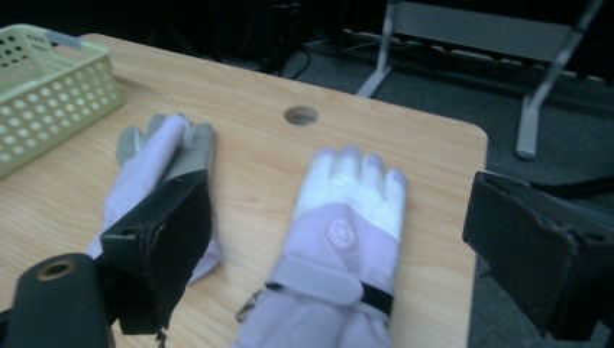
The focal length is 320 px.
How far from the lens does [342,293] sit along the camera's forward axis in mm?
229

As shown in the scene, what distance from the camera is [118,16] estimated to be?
1293 millimetres

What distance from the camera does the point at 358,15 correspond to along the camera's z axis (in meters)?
1.651

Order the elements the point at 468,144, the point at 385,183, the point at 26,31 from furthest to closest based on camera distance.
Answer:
the point at 26,31 > the point at 468,144 > the point at 385,183

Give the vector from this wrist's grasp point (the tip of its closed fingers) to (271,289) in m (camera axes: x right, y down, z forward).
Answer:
(-0.036, 0.083, 0.132)

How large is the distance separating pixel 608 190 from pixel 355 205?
119.8cm

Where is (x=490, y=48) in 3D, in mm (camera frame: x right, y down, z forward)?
(828, -563, 1408)

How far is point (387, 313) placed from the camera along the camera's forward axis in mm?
230

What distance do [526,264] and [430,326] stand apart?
0.219 metres

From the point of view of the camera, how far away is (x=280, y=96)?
49.6cm

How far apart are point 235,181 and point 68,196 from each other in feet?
0.609

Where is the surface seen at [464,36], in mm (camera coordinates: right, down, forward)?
(716, -620, 1420)

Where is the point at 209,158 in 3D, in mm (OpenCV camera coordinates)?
(-113, -17, 365)

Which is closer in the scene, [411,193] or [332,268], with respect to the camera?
[332,268]

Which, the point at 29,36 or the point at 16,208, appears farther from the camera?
the point at 29,36

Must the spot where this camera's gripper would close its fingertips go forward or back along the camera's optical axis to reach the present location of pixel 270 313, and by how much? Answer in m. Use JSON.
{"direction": "forward", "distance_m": 0.118}

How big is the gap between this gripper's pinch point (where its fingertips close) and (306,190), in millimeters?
206

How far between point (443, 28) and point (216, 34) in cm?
112.8

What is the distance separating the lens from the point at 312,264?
24.9 cm

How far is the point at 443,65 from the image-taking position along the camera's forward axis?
184.1 centimetres

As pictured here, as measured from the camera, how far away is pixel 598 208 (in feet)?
3.567

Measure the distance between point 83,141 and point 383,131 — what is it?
1.329 feet

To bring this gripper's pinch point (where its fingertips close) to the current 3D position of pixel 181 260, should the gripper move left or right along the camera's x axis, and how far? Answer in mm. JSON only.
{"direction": "left", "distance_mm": 39}

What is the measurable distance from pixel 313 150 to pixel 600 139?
1651 mm

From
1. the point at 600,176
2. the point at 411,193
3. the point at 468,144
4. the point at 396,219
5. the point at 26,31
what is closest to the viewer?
the point at 396,219

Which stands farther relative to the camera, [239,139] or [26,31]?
[26,31]

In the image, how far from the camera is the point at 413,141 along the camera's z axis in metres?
0.423
